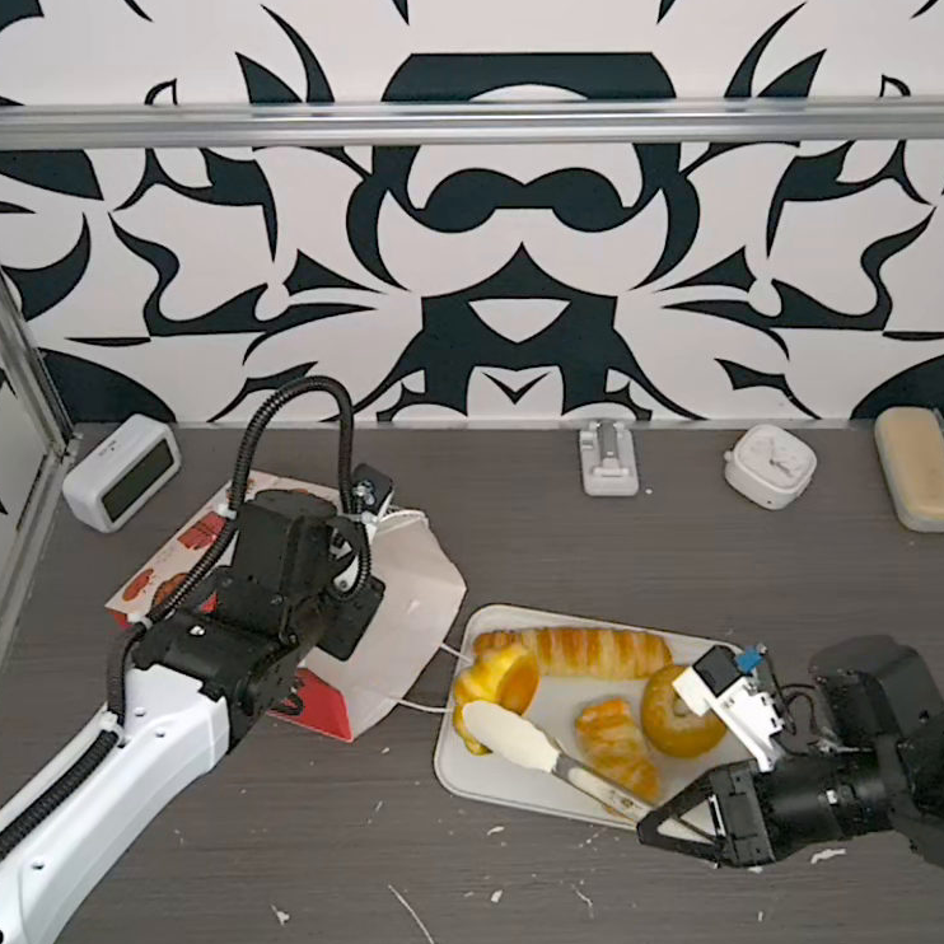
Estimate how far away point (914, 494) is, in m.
1.124
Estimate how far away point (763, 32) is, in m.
0.903
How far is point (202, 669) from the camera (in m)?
0.574
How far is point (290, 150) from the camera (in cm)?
99.7
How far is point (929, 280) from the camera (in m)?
1.123
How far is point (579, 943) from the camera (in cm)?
83.6
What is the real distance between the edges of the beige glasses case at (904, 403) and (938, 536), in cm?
18.8
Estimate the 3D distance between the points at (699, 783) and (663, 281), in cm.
64.6
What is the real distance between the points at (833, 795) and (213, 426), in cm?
91.7
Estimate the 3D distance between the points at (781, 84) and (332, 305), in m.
0.532
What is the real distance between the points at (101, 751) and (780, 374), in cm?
98.2
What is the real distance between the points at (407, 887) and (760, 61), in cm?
83.9
